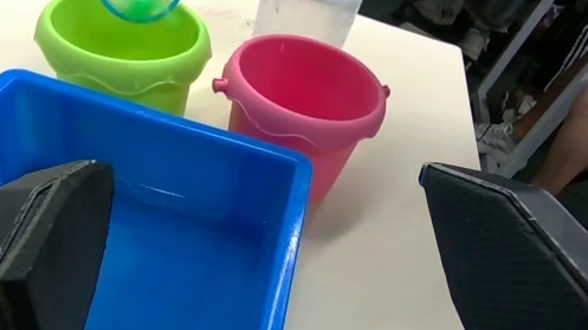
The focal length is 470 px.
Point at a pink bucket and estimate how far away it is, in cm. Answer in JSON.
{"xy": [302, 95], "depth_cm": 37.1}
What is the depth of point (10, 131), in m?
0.282
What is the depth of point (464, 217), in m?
0.083
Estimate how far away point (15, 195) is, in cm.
7.0
